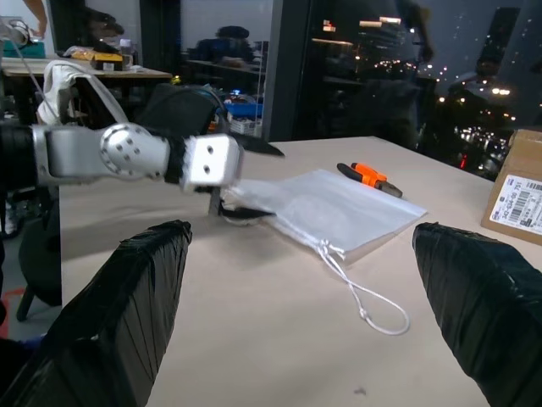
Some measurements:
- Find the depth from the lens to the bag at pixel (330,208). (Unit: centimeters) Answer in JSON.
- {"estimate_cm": 48.2}
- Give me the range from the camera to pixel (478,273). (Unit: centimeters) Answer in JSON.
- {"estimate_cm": 7.1}
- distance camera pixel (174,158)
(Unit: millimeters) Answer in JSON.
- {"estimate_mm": 346}
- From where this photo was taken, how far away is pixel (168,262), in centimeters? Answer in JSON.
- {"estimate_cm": 8.3}
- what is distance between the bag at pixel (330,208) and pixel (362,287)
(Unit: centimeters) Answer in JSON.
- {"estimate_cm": 16.9}
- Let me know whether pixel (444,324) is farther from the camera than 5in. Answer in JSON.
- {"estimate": false}
